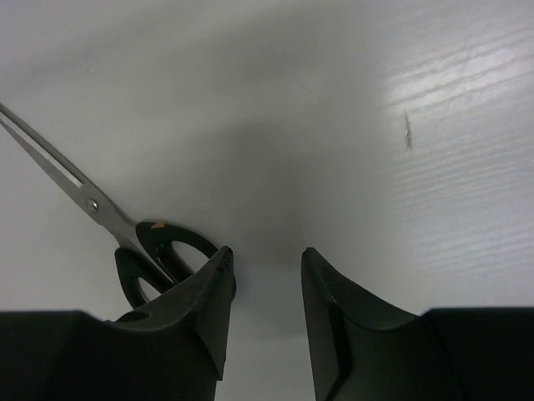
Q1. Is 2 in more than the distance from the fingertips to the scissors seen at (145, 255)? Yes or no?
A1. No

